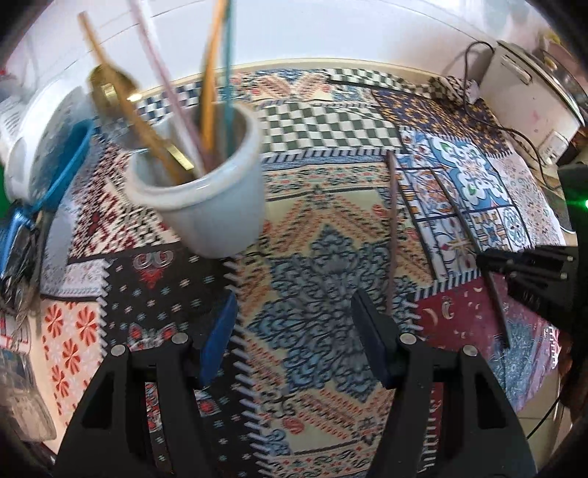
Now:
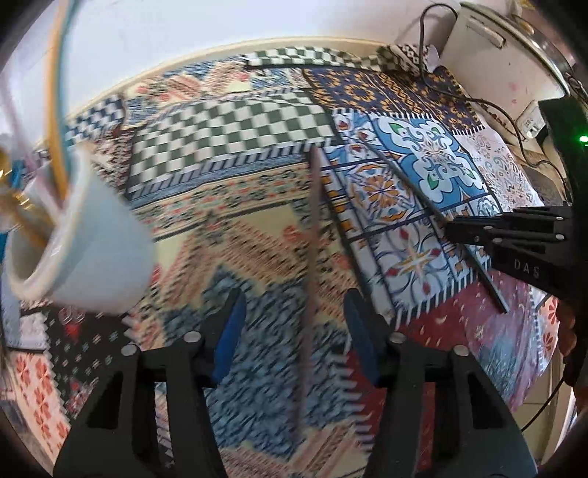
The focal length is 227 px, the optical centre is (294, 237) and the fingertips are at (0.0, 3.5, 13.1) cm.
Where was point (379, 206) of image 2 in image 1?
[435, 201]
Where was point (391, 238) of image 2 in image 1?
[444, 224]
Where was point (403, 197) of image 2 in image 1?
[451, 197]
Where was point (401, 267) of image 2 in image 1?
[451, 245]
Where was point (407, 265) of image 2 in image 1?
[455, 244]
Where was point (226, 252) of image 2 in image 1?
[331, 215]
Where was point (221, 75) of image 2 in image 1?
[307, 83]
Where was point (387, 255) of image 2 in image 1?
[441, 235]
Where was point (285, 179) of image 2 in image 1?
[371, 172]
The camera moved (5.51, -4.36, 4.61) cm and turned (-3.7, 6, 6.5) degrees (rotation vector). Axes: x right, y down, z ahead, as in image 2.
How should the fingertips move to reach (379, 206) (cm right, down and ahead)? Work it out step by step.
Same point in image 1: (435, 201)
Lens distortion: too large to triangulate
Depth ≈ 17.4 cm
Right of the camera ≈ 6.9 cm
Down from the camera ≈ -2.5 cm
Offset = (right, down, depth) − fingertips = (6.9, -2.5, 17.4) − (0.0, 3.5, 13.1) = (6.9, -6.0, 4.3) cm
Would closing now pinch that exact spot? no
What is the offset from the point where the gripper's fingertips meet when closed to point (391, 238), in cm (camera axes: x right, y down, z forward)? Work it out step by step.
Same point in image 1: (444, 224)
Lens distortion: too large to triangulate
Depth ≈ 16.4 cm
Right of the camera ≈ 7.5 cm
Down from the camera ≈ 0.1 cm
Offset = (right, down, depth) − fingertips = (7.5, 0.1, 16.4) − (0.0, 3.5, 13.1) = (7.5, -3.4, 3.3) cm
Would closing now pinch that exact spot? no
